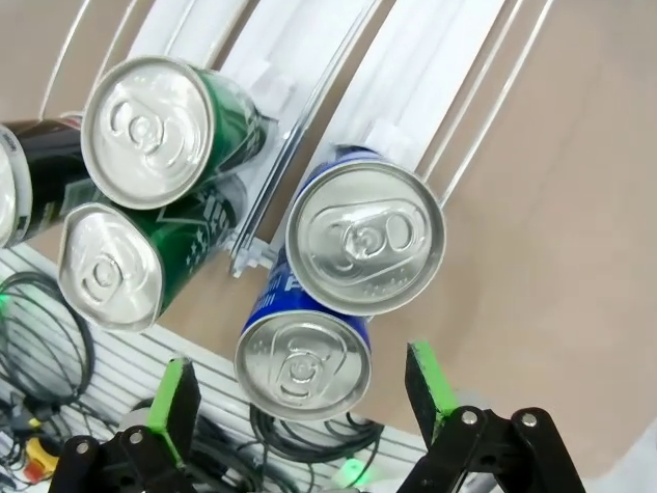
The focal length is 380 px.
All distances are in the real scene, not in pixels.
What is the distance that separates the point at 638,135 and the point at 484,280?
19.6 cm

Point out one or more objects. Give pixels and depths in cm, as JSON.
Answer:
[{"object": "blue cans", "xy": [363, 237], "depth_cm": 11.5}, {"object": "green cans", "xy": [148, 127], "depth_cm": 10.7}, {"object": "rack", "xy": [434, 71], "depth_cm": 22.1}]

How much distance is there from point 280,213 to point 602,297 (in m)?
0.291

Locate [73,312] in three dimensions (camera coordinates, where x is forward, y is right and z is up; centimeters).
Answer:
(44.5, -36.5, -9.3)

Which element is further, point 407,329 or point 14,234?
point 407,329

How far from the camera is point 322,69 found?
22.4 centimetres

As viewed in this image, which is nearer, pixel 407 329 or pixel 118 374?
pixel 407 329

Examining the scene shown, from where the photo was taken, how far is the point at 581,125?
0.235m

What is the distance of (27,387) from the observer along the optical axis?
461 millimetres

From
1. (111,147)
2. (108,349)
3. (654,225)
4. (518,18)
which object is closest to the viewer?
(111,147)

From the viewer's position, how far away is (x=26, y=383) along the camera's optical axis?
1.533ft

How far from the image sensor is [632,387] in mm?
311

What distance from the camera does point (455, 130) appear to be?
240mm

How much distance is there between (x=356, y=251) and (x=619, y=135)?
277mm

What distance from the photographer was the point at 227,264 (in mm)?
269

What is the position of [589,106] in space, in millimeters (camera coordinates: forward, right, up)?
(230, 203, 111)

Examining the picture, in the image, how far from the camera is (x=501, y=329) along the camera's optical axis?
0.284 m

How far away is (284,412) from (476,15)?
0.261 metres
